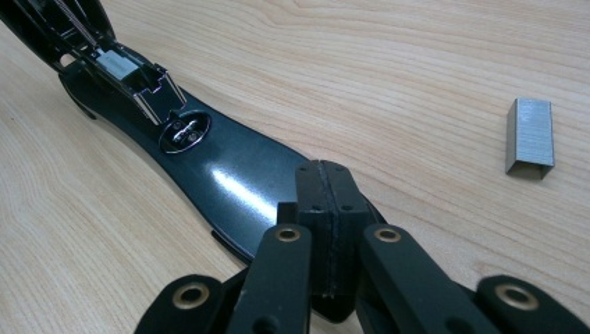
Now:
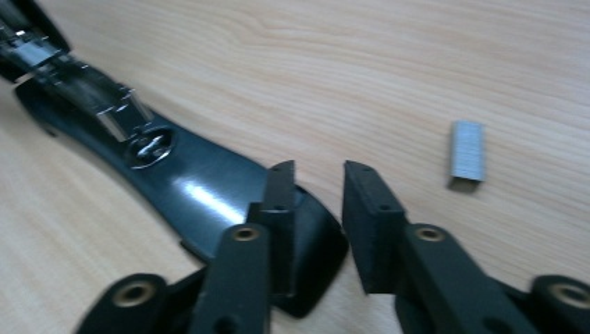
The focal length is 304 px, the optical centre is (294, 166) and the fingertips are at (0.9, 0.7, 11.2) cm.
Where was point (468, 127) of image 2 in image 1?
[531, 106]
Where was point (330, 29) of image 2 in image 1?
[368, 5]
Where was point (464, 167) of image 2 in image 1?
[528, 150]
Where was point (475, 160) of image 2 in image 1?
[541, 142]
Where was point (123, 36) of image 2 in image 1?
[156, 21]
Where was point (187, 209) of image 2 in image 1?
[220, 198]
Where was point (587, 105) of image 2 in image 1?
out of view
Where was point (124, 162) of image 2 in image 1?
[158, 146]
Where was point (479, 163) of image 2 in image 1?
[546, 146]
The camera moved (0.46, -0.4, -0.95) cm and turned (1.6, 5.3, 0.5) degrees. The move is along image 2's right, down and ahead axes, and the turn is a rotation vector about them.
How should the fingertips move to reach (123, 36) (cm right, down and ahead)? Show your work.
Same point in image 1: (156, 21)
Lens distortion: small
Corrected for the turn = (156, 21) rotated by (-1.6, -5.3, -0.5) degrees = (121, 26)
Parallax in y = 26 − 36 = -10 px
Pixels from centre = 26 − 166 = -140 px
Depth = (focal length × move down − pixels from centre × move ahead) ÷ parallax = (304 × (-0.4) − (-140) × (-0.95)) ÷ (-10) = (-121.6 − 133) ÷ (-10) = -254.6 ÷ (-10) = 25.5 cm
Right of the camera ≈ -14.6 cm
Down from the camera ≈ -11.0 cm
Offset = (right, down, depth) − fingertips = (-14.6, -11.0, 25.5) − (0.9, 0.7, 11.2) = (-15.5, -11.7, 14.3) cm
If I closed now, would that point be between the fingertips? no
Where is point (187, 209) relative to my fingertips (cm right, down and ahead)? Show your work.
Same point in image 1: (220, 198)
Lens distortion: small
Corrected for the turn = (220, 198) rotated by (-1.6, -5.3, -0.5) degrees = (189, 208)
Parallax in x = 189 − 187 = 2 px, too small to triangulate
Depth ≈ 13.3 cm
Right of the camera = (x − centre x) × depth ÷ focal length = (187 − 294) × 13.3 ÷ 304 = -4.7 cm
Down from the camera = (y − centre y) × depth ÷ focal length = (209 − 166) × 13.3 ÷ 304 = 1.9 cm
Offset = (right, down, depth) − fingertips = (-4.7, 1.9, 13.3) − (0.9, 0.7, 11.2) = (-5.6, 1.2, 2.1) cm
If I closed now, would that point be between the fingertips? no
